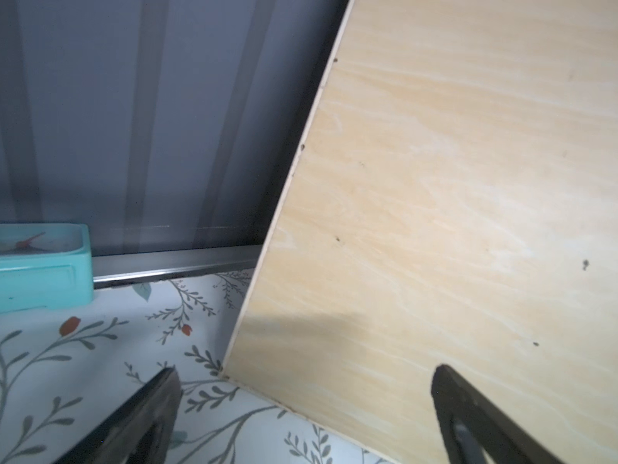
1. Tell me if the surface at <320, 27> is nearer to the camera than 0.4 m.
yes
2. What is the depth value of the surface at <544, 40>, in metres?
0.136
3. If I'm looking through this camera, how far away is the surface at <334, 183>, in metres?
0.150
